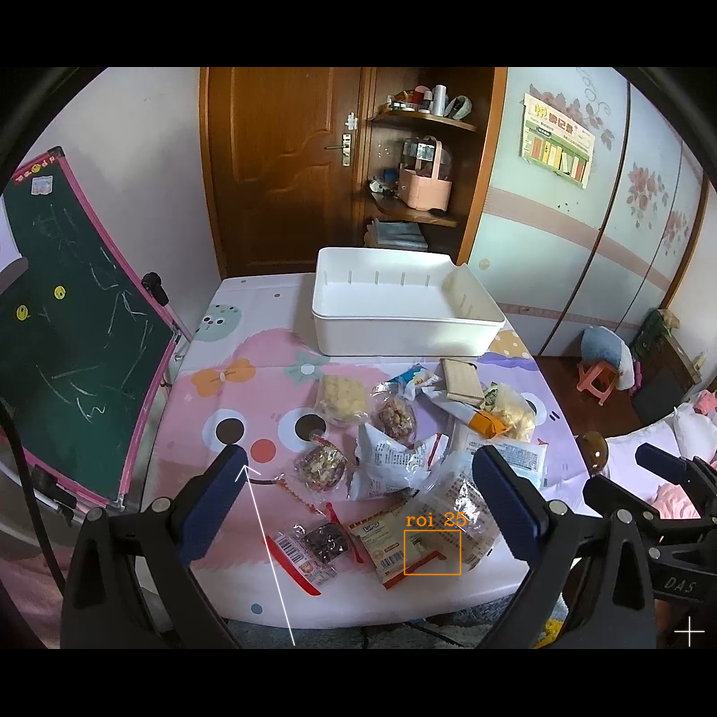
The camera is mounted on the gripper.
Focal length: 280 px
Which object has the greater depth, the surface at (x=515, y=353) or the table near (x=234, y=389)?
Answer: Looks like the surface at (x=515, y=353).
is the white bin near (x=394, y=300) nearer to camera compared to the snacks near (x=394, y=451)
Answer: nope
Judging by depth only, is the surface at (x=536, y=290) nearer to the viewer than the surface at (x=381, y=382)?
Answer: nope
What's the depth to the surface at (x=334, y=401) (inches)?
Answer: Close to 13.0 inches.
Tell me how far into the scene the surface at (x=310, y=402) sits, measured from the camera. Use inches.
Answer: I'd estimate 15.1 inches.
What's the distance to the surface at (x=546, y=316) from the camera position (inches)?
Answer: 49.0 inches.
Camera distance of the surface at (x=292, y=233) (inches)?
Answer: Looks like 57.9 inches.
